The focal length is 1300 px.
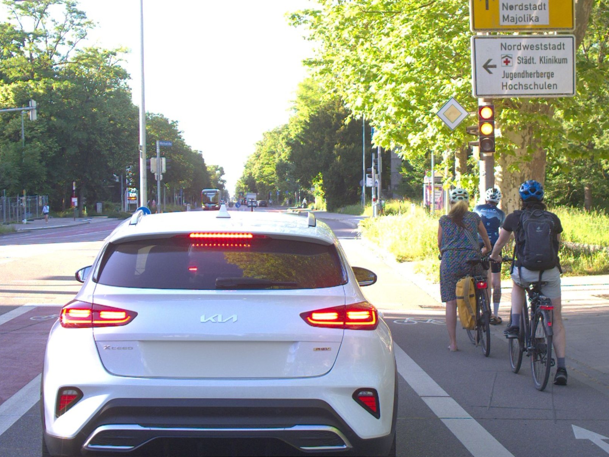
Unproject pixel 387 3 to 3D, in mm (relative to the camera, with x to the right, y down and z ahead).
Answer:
(1737, -4672, 27310)

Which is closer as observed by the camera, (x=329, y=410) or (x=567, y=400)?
(x=329, y=410)

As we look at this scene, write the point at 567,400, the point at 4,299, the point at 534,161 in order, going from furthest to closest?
the point at 534,161
the point at 4,299
the point at 567,400

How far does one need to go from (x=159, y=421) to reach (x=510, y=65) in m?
16.9

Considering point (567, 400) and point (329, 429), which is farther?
point (567, 400)

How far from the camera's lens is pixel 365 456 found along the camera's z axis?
6209mm

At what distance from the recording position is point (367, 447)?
613cm

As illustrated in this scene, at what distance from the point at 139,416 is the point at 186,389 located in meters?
0.26

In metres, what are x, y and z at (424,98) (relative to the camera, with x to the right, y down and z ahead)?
(2.20, -2.37, 23.99)

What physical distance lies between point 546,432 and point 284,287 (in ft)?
11.8

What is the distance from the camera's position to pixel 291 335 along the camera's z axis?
615cm

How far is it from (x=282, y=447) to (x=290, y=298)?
0.70 metres

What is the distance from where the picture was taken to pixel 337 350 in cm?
620

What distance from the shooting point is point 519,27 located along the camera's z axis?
875 inches

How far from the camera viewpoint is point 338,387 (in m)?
6.17

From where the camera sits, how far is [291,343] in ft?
20.1

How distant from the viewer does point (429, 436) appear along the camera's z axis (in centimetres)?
880

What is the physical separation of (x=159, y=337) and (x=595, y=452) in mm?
3428

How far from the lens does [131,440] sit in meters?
6.07

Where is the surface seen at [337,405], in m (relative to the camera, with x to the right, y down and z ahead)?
(0.16, 0.83, 6.18)

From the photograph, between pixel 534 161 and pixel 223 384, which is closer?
pixel 223 384

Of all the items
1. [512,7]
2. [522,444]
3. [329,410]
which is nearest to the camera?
[329,410]

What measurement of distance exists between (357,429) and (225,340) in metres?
0.75
